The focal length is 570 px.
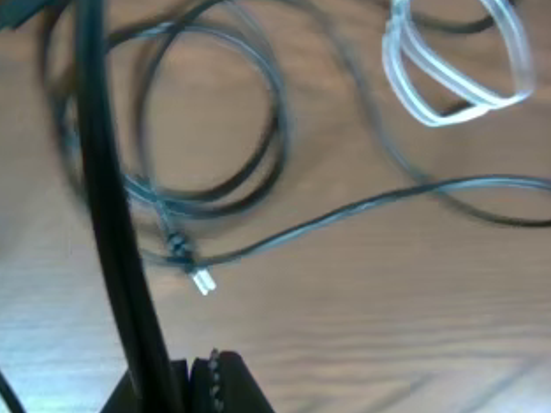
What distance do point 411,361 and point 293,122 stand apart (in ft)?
0.579

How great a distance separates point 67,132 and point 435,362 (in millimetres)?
282

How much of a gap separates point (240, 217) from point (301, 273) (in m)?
0.053

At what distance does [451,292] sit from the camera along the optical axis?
15.91 inches

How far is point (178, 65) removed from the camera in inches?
11.41

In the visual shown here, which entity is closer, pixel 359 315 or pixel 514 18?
pixel 359 315

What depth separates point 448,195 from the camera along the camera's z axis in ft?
1.305

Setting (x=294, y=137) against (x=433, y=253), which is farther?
(x=433, y=253)

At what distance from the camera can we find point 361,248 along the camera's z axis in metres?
0.362

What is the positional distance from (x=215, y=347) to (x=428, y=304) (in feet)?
0.508

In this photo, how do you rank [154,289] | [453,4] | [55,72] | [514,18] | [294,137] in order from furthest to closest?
[514,18] > [453,4] > [294,137] > [154,289] > [55,72]

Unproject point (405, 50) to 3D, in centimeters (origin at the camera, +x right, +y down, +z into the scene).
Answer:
(8.0, -9.9, 37.1)

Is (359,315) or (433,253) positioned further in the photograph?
(433,253)

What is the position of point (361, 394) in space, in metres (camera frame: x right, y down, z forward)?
(0.051, 0.116, 0.369)

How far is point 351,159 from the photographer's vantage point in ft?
1.159

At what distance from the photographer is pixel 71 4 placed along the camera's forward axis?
257mm

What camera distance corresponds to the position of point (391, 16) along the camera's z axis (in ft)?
1.192

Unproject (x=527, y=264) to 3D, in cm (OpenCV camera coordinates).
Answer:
(17.8, 4.1, 44.3)

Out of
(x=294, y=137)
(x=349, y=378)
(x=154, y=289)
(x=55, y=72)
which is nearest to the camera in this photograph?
(x=55, y=72)

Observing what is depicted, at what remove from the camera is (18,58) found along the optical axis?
0.247 m

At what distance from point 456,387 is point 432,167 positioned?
0.151 meters

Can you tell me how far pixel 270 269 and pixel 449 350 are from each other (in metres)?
0.155

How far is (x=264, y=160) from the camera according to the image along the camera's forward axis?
1.052 ft
